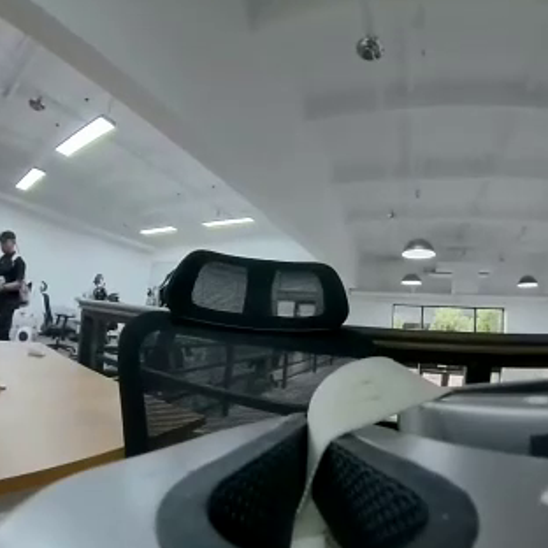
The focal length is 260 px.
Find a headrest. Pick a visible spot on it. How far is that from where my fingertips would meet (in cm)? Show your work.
Where the fingertips would meet: pixel (316, 408), depth ≈ 11.0 cm
Headrest: pixel (215, 288), depth ≈ 52.8 cm
Ahead = object depth - fingertip depth = 52.8 - 11.0 = 41.8 cm
Right of the fingertips ≈ -17.7 cm
Down from the fingertips ≈ -4.7 cm
Straight-line distance = sqrt(ahead^2 + right^2 + down^2) = sqrt(41.8^2 + (-17.7)^2 + (-4.7)^2) = 45.6 cm
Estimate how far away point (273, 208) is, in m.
2.70
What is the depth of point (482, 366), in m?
0.52
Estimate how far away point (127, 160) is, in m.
3.64
